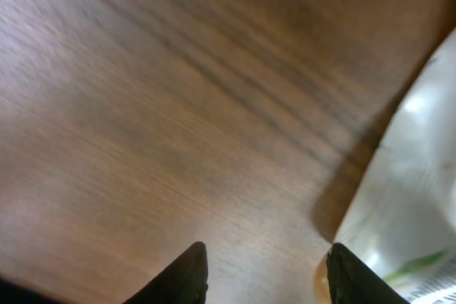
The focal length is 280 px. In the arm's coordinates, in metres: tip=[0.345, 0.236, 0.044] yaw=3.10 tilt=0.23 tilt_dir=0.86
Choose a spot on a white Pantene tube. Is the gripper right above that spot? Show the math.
White Pantene tube: pixel (443, 227)
Where the gripper would land: (282, 165)
Error right in the picture ~ 0.082 m
Error up in the picture ~ -0.026 m
Picture right, in the arm's axes = (cos(yaw), sin(yaw)) = (cos(3.10), sin(3.10)) = (-0.999, 0.042)
Picture up, in the arm's axes = (-sin(yaw), cos(yaw)) = (-0.042, -0.999)
Move = error right * picture right + error up * picture up = 0.082 * (-0.999, 0.042) + (-0.026) * (-0.042, -0.999) = (-0.081, 0.029) m
Goal = tip + move = (0.345, 0.236) + (-0.081, 0.029) = (0.264, 0.265) m
Length of the move = sqrt((-0.081)**2 + 0.029**2) = 0.086 m
Lined up (within 0.02 m)? 0.086 >= 0.02, so no
